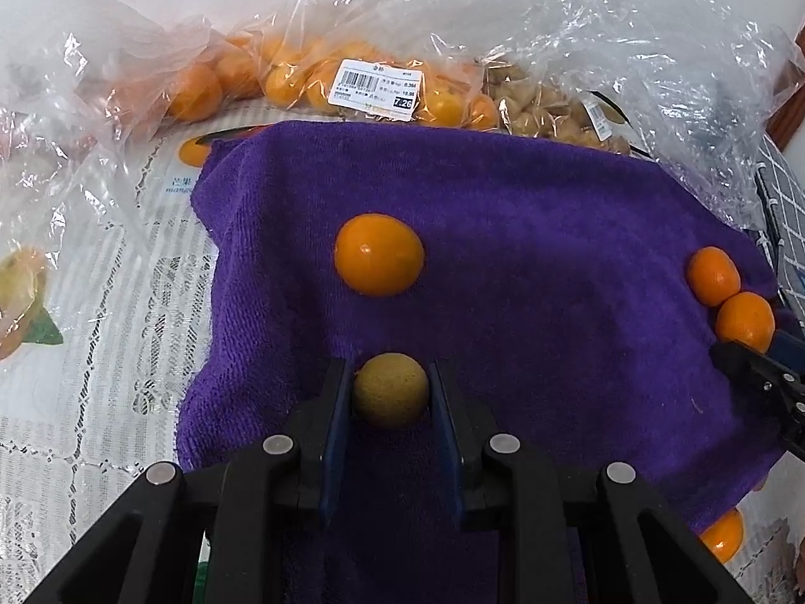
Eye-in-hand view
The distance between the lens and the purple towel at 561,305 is 17.3 cm.
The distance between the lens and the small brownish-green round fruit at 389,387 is 10.7 cm.
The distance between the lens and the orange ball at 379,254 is 14.1 cm.
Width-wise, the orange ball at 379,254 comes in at 3.4 cm.
